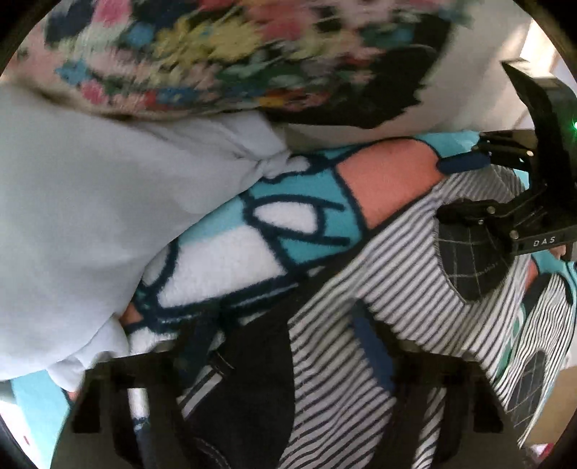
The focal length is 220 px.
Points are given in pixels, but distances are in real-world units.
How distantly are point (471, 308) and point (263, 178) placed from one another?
0.180 m

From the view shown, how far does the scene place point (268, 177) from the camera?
0.488ft

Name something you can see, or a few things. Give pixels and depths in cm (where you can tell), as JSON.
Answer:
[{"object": "blurred floral cushion", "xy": [216, 58]}, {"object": "fleece blanket", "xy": [231, 260], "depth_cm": 12.5}, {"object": "pants", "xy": [379, 289], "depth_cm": 12.1}, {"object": "pale blue cloth", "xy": [90, 202]}]

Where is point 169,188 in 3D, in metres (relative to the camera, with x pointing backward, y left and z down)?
(-0.102, 0.062, -0.028)

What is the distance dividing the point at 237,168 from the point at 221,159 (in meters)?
0.014

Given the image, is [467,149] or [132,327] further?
[467,149]

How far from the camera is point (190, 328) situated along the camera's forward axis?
0.084m

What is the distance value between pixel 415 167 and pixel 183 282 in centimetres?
19.9

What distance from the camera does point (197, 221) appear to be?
0.128m

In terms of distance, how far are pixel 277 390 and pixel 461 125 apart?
0.266 metres

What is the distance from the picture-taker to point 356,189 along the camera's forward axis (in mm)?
149

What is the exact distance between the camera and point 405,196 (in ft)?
0.490

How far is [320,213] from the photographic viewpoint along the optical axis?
13.9 centimetres

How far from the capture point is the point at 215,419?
0.085 meters

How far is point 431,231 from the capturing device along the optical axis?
0.452ft

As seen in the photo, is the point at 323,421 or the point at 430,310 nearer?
the point at 323,421

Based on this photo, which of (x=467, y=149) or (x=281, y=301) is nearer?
(x=281, y=301)

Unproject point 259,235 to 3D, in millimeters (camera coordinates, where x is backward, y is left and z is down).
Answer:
(-132, 17, -4)
